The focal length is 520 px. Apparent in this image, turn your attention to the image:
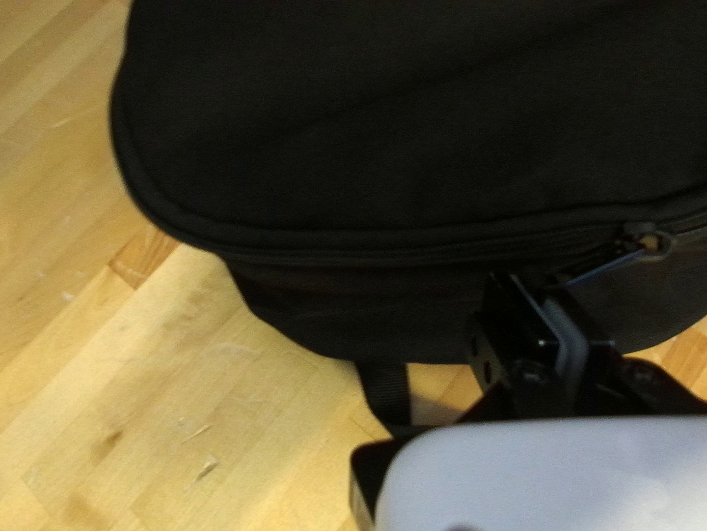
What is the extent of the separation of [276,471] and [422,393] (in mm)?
81

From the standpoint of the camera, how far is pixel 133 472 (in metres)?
0.255

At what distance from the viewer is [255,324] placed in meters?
0.279

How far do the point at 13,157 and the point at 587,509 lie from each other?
0.392 metres

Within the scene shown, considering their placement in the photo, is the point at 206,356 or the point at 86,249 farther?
the point at 86,249

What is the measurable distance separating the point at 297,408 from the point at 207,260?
0.101 metres

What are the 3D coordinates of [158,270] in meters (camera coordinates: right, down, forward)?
(-0.114, 0.003, 0.297)

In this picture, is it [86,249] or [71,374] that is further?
[86,249]

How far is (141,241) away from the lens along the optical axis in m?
0.306

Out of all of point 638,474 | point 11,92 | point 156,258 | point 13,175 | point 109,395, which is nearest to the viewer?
point 638,474

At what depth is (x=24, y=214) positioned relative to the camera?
12.65 inches

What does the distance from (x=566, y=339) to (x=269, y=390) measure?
173 millimetres

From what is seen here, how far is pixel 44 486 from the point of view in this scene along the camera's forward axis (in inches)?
10.07

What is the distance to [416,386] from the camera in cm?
25.9

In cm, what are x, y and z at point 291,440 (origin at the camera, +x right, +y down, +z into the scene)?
(-3.1, 8.7, 25.5)

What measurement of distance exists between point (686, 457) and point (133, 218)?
0.304m

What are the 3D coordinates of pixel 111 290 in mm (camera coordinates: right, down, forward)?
(-142, 15, 295)

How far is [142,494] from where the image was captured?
250mm

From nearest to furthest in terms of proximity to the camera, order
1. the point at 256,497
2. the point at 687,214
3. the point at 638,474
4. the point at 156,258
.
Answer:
the point at 638,474 < the point at 687,214 < the point at 256,497 < the point at 156,258

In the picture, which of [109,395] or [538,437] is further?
[109,395]

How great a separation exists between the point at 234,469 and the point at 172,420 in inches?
1.67

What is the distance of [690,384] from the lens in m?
0.250

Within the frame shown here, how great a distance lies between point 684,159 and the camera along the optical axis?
134mm
